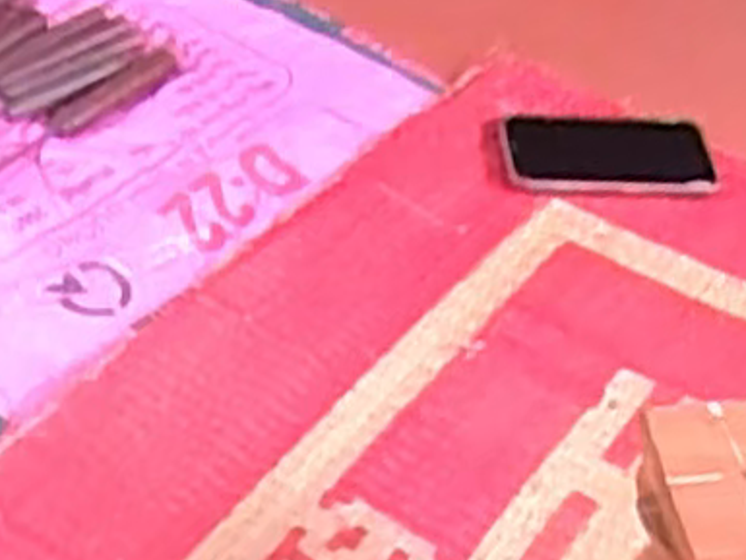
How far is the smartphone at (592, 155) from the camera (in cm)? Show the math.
Edges: (499, 152), (712, 157)
Real span parallel to the image plane ≈ 15.3 cm
Span in the image = √((712 - 499)² + (157 - 152)²) = 213 px
Focal length ≈ 1380 px
Depth = focal length × real span / span in the image = 1380 × 15.3 / 213 = 99.1 cm
